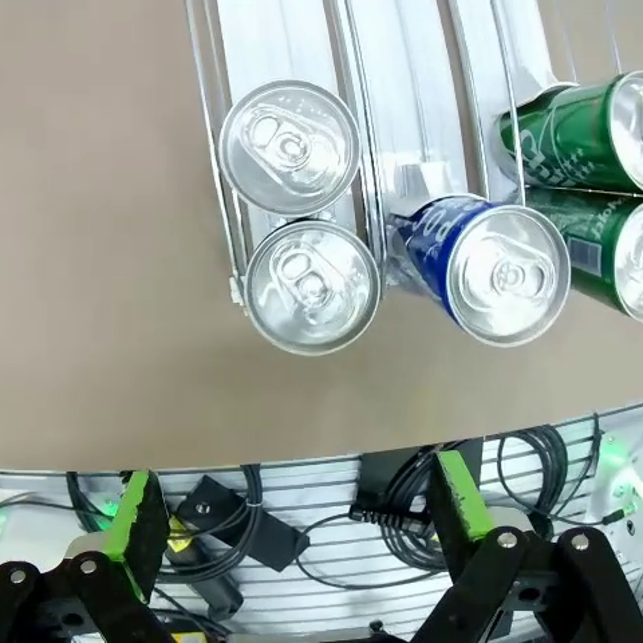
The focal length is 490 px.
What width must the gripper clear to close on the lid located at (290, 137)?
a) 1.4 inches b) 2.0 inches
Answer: b) 2.0 inches
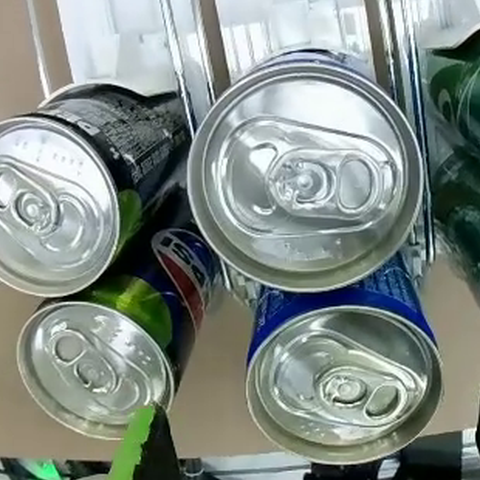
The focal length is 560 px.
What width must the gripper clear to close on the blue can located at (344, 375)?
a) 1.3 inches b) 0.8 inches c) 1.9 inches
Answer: c) 1.9 inches
